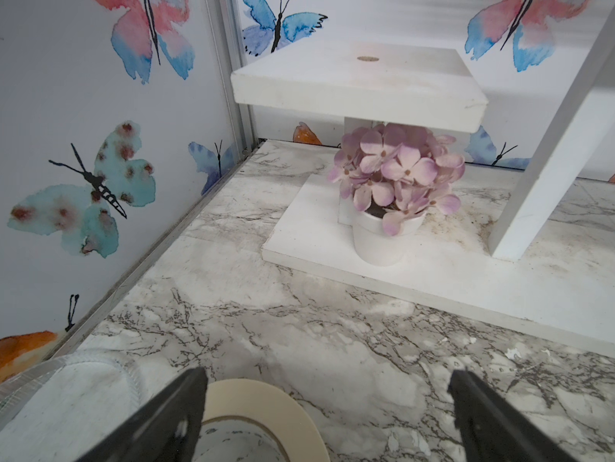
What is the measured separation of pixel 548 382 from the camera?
17.7 cm

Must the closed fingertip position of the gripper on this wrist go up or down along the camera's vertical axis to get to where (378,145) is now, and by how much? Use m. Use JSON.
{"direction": "up", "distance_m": 0.108}

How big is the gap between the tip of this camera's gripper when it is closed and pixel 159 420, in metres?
0.053

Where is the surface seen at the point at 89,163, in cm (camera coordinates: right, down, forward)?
(-21.8, -6.4, 28.1)

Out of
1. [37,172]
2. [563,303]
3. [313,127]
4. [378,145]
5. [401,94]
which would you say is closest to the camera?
[401,94]

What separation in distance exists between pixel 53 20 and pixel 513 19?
49.5cm

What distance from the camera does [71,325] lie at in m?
0.283

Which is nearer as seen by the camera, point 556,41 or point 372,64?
point 372,64

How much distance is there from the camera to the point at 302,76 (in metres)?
0.159

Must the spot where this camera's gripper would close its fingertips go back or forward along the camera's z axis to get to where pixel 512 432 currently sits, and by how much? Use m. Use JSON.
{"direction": "back", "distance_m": 0.035}

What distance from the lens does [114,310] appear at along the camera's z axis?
238mm

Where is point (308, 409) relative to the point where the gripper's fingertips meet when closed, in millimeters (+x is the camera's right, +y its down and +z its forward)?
(-7, 63, 83)

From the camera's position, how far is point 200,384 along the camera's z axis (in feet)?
0.327

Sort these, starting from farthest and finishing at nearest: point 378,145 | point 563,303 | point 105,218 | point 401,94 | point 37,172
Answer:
point 105,218 > point 37,172 > point 563,303 > point 378,145 > point 401,94

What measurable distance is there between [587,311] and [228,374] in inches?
11.64

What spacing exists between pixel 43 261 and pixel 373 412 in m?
0.311

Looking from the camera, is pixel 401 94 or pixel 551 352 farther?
pixel 551 352

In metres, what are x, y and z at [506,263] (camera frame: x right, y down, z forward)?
(0.194, 0.030, 0.236)

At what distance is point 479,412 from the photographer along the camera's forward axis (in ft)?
0.231

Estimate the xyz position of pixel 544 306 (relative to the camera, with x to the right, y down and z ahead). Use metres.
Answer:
(0.202, 0.060, 0.203)

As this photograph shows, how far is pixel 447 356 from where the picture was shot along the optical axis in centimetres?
19.5

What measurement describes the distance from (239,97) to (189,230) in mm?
186

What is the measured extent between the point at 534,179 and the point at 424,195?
0.325 feet

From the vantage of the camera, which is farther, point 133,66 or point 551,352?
point 133,66

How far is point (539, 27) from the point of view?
0.317 m

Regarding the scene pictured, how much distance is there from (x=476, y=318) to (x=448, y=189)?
11.5 centimetres

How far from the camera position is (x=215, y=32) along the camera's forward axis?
0.399 meters
